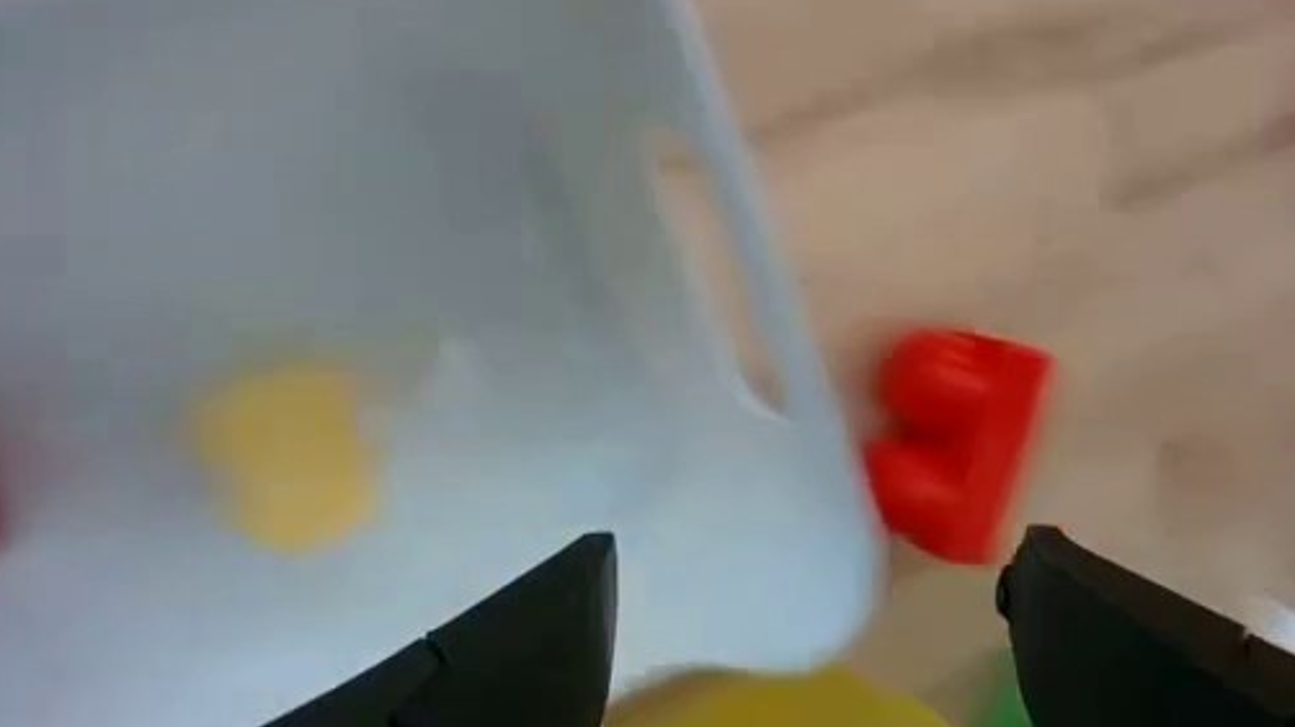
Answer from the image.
The estimated width of the red block at [960, 380] is 1.6 in.
Physically, the red block at [960, 380] is about 2.3 in in length.
The estimated depth of the red block at [960, 380] from the camera is 8.8 in.
